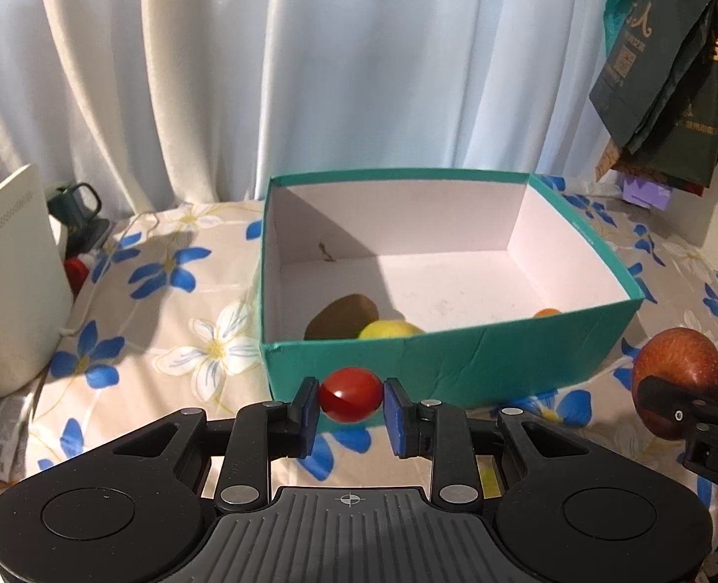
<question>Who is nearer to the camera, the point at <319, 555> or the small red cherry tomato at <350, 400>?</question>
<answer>The point at <319, 555>.</answer>
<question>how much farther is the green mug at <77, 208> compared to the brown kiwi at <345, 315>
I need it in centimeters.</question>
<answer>Roughly 11.9 centimeters.</answer>
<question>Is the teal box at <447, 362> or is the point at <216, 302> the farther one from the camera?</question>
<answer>The point at <216, 302>.</answer>
